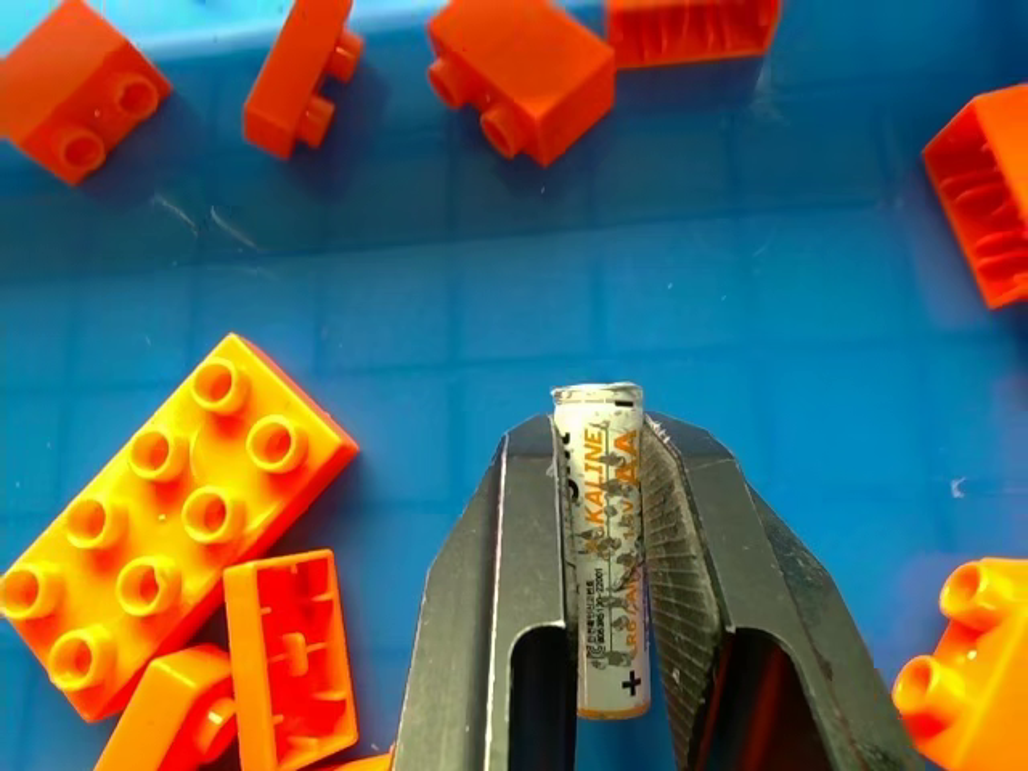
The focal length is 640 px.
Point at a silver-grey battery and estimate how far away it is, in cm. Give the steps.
Pixel: (599, 546)
Edges: (598, 385), (605, 719)
Size in the image = sqrt((605 - 598)^2 + (719 - 385)^2) = 334 px
True size ≈ 5.0 cm
Distance from the camera = focal length * true size / size in the image = 640 * 5.0 / 334 = 9.6 cm
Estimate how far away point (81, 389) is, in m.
0.137
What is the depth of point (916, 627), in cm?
10.7
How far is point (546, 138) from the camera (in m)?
0.127
